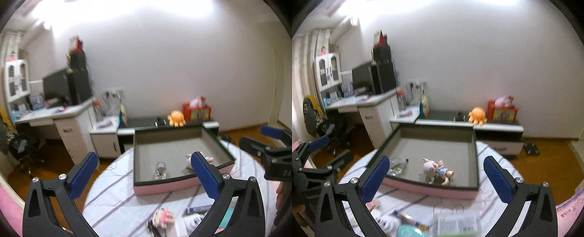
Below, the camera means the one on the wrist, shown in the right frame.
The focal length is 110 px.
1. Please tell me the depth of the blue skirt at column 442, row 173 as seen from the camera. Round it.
~0.23 m
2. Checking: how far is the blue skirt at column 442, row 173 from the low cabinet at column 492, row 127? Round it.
~0.91 m
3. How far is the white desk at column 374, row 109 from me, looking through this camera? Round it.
~0.97 m
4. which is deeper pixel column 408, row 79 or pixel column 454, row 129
pixel column 408, row 79
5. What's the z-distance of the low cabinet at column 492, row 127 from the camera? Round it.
~0.97 m
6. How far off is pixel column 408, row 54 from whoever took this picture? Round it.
~1.12 m
